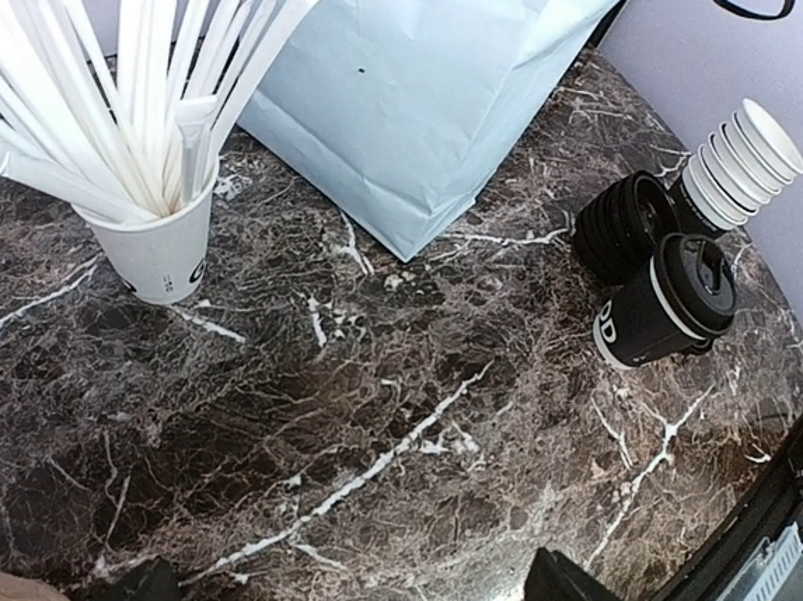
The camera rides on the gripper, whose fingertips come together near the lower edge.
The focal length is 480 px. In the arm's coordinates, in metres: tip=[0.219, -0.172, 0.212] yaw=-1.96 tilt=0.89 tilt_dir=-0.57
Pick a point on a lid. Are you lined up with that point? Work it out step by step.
Lid: pixel (698, 280)
Spot straight below the gripper: (281, 563)
Gap right in the image ≈ 0.277 m
Gap up in the image ≈ 0.163 m
Image right, in the arm's axes = (cos(yaw), sin(yaw)) = (cos(-1.96), sin(-1.96)) = (-0.379, -0.925)
Image up, in the arm's axes = (-sin(yaw), cos(yaw)) = (0.925, -0.379)
Move = gap right × image right + gap up × image up = 0.277 × (-0.379, -0.925) + 0.163 × (0.925, -0.379) = (0.046, -0.318) m
New position = tip + move = (0.219, -0.172) + (0.046, -0.318) = (0.265, -0.490) m
Length of the move = √(0.046² + (-0.318)²) = 0.321 m
Lined up (within 0.02 m)? 0.321 ≥ 0.02, so no
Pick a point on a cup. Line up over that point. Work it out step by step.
Cup: pixel (677, 306)
Spot straight below the gripper: (281, 563)
Gap right in the image ≈ 0.259 m
Gap up in the image ≈ 0.147 m
Image right, in the arm's axes = (cos(yaw), sin(yaw)) = (cos(-1.96), sin(-1.96)) = (-0.379, -0.925)
Image up, in the arm's axes = (-sin(yaw), cos(yaw)) = (0.925, -0.379)
Move = gap right × image right + gap up × image up = 0.259 × (-0.379, -0.925) + 0.147 × (0.925, -0.379) = (0.038, -0.295) m
New position = tip + move = (0.219, -0.172) + (0.038, -0.295) = (0.257, -0.467) m
Length of the move = √(0.038² + (-0.295)²) = 0.297 m
Lined up before moving (within 0.02 m)? 0.297 ≥ 0.02, so no
